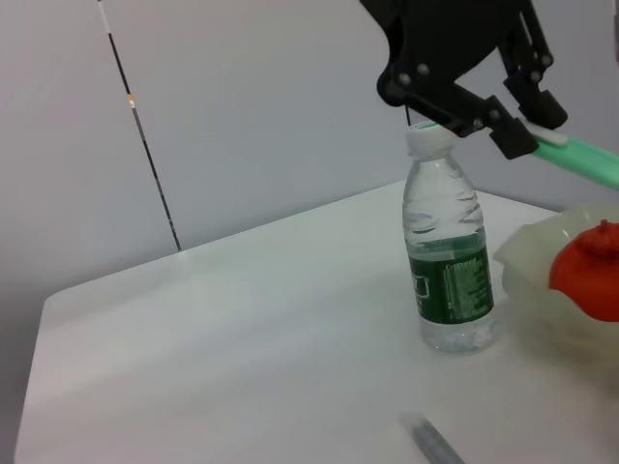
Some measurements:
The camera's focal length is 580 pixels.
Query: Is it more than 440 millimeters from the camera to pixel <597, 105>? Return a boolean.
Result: True
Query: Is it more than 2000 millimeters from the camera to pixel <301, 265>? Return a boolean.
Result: False
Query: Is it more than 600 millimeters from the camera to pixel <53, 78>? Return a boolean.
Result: True
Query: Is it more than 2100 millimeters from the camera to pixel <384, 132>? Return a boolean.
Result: False
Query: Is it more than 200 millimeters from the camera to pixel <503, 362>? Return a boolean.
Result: True
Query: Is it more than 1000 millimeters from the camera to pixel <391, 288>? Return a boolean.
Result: False
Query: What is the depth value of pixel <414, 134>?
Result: Roughly 412 millimeters.
